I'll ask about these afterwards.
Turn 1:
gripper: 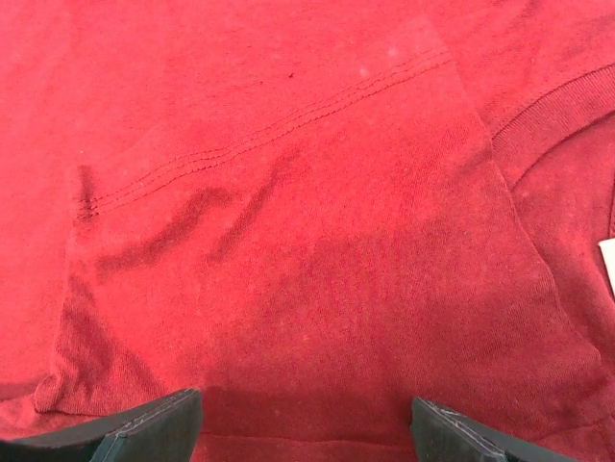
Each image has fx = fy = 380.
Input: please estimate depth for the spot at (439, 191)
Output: About 0.142 meters.
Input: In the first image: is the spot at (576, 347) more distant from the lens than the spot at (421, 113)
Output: Nope.
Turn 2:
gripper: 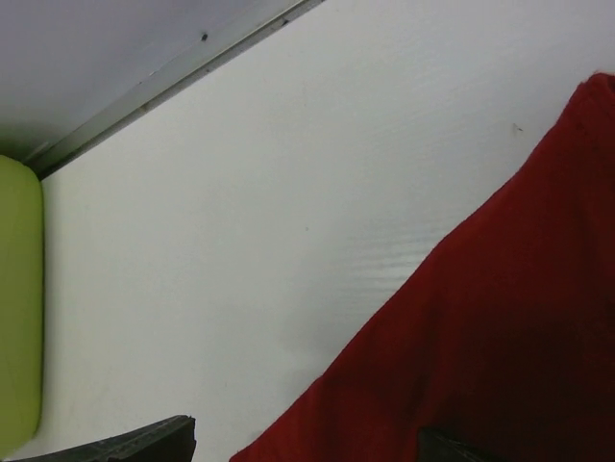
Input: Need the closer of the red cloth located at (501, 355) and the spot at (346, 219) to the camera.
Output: The red cloth located at (501, 355).
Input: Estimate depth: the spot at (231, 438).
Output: About 0.212 meters.
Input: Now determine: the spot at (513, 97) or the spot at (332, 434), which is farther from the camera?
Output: The spot at (332, 434).
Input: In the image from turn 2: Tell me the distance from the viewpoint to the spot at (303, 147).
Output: About 0.174 meters.
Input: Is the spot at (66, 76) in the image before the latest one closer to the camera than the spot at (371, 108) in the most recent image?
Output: Nope.
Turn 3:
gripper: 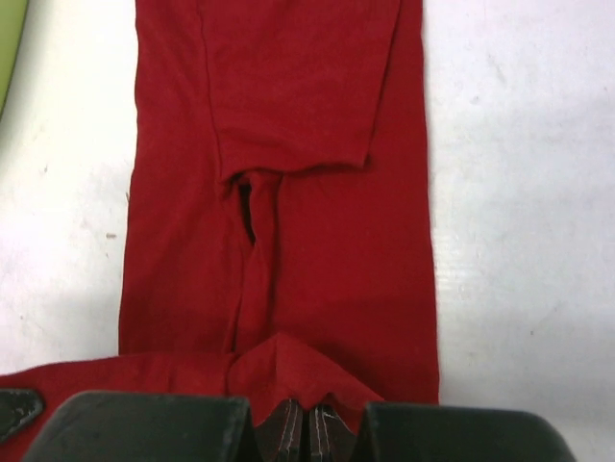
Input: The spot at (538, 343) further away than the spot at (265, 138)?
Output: Nope.
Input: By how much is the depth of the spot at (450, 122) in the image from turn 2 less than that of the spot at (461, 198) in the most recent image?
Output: 0.077 meters.
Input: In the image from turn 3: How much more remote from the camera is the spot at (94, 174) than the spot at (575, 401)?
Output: About 0.125 meters.
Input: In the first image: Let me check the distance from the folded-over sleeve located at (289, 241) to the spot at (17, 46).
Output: About 0.170 meters.
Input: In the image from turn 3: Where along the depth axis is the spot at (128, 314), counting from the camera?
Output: About 0.284 meters.
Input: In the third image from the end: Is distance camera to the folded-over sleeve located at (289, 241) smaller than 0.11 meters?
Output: Nope.
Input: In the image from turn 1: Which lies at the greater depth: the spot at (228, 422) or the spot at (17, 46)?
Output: The spot at (17, 46).
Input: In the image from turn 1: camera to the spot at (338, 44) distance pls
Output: About 0.162 meters.
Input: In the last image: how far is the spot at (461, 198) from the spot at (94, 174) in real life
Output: About 0.284 meters.
